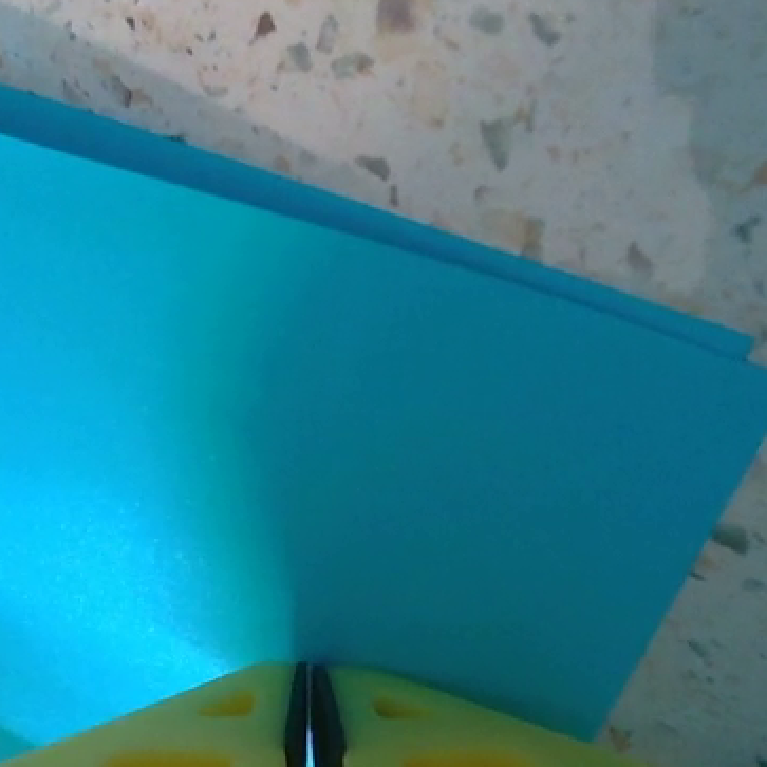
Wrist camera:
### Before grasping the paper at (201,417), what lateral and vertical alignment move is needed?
1.1 centimeters to the left, 3.4 centimeters up

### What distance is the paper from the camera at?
8.2 centimeters

